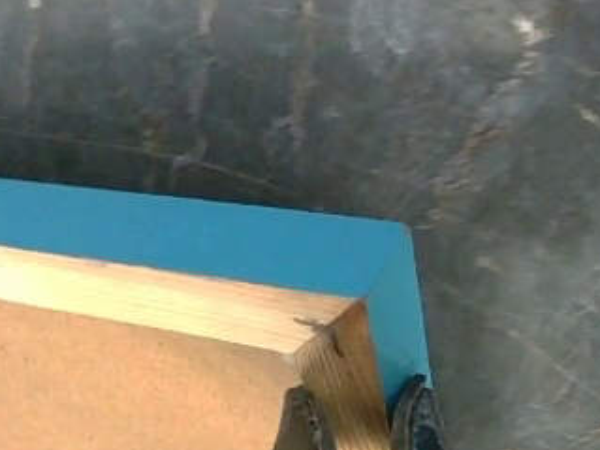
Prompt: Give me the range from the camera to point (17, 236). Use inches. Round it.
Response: 6 inches.

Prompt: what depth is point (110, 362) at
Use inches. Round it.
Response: 7 inches.

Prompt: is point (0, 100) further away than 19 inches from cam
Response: Nope.

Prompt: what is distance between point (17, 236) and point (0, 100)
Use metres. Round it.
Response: 0.07 metres.

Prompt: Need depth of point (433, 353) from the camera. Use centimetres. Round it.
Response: 19 centimetres.

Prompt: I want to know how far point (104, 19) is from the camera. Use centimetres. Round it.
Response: 18 centimetres.

